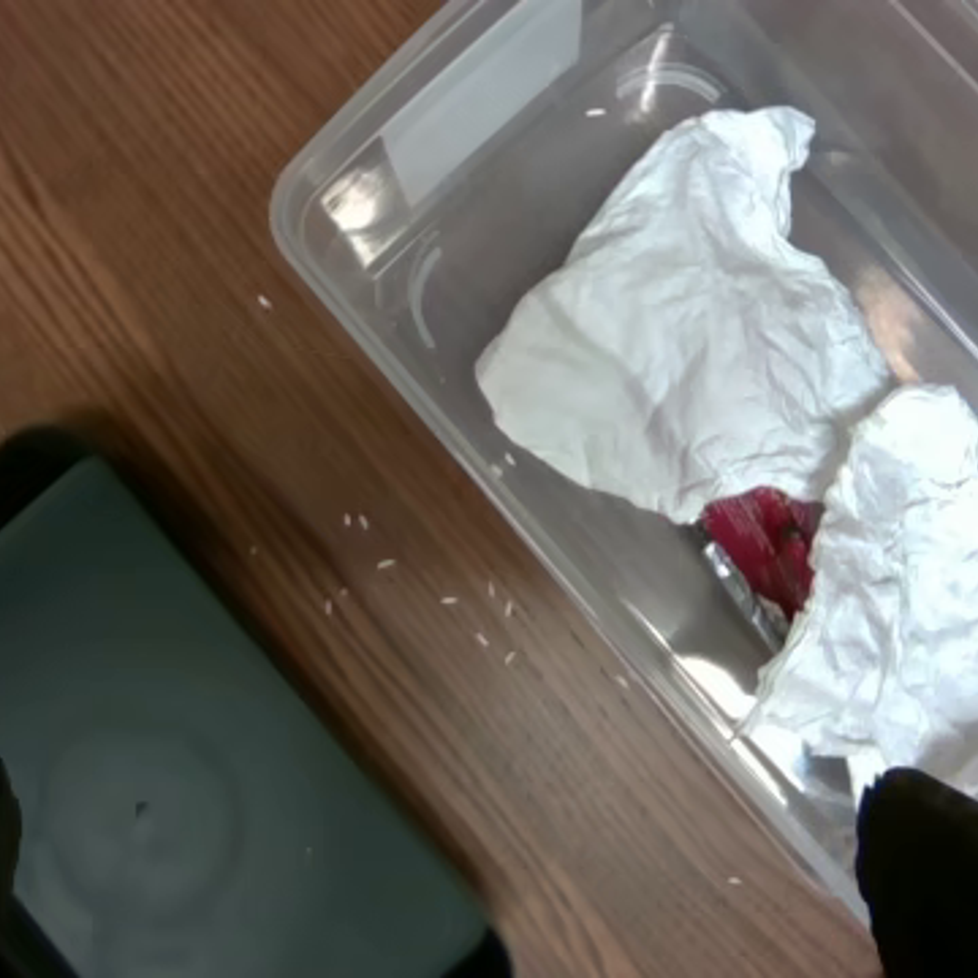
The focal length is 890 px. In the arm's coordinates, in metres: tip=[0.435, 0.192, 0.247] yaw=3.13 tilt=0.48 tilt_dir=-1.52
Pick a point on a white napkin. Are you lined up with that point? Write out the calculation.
White napkin: at (685, 376)
Where the gripper would land: (465, 595)
Offset right in the image ≈ 0.077 m
Offset up in the image ≈ 0.080 m
Image right, in the arm's axes = (cos(yaw), sin(yaw)) = (cos(3.13), sin(3.13)) = (-1.000, 0.012)
Image up, in the arm's axes = (-sin(yaw), cos(yaw)) = (-0.012, -1.000)
Move = offset right · image right + offset up · image up = 0.077 · (-1.000, 0.012) + 0.080 · (-0.012, -1.000) = (-0.078, -0.079) m
New position = tip + move = (0.435, 0.192) + (-0.078, -0.079) = (0.357, 0.113) m
Length of the move = √((-0.078)² + (-0.079)²) = 0.111 m
Lined up (within 0.02 m)? 0.111 ≥ 0.02, so no
